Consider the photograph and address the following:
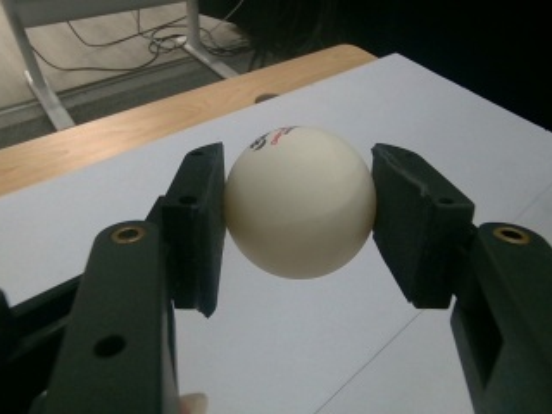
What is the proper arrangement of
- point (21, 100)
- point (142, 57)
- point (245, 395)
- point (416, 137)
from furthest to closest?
point (142, 57)
point (21, 100)
point (416, 137)
point (245, 395)

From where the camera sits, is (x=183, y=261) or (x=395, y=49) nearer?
(x=183, y=261)

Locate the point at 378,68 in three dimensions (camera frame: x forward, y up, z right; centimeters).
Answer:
(58.2, 21.6, 15.9)

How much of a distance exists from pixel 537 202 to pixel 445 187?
1.275 ft

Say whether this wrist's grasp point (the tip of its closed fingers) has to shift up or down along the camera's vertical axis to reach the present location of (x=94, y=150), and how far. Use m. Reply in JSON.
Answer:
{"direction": "up", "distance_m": 0.059}

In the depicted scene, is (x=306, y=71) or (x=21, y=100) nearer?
(x=306, y=71)

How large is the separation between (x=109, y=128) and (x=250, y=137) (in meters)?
0.176

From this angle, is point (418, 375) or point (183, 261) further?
point (418, 375)

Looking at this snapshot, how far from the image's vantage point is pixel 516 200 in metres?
0.394

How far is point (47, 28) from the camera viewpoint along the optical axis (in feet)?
6.954

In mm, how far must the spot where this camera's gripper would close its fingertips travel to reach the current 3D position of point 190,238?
37

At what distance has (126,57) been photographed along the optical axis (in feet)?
6.519

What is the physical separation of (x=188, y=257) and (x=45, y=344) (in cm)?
3.1

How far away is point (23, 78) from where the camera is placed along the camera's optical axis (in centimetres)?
175.0

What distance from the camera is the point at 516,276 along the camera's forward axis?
0.216 ft

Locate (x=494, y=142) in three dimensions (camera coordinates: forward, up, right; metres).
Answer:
(0.468, 0.081, 0.273)

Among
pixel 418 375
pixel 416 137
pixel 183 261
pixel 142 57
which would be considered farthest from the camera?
pixel 142 57

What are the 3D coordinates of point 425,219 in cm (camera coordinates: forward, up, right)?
(8.3, -0.3, 3.3)

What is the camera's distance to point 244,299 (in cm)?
28.2

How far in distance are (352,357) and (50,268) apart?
0.771 feet

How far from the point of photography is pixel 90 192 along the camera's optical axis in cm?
34.5

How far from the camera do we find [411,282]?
9.0cm

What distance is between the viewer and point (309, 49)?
1626mm

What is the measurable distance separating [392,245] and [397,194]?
0.046 feet

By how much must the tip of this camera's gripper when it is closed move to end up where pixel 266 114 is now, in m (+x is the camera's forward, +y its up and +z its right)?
(0.353, 0.109, -0.016)

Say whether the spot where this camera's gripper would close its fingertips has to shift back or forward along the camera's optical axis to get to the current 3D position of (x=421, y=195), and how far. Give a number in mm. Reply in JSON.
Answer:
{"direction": "back", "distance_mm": 23}

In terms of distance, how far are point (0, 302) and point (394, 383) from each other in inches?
9.79
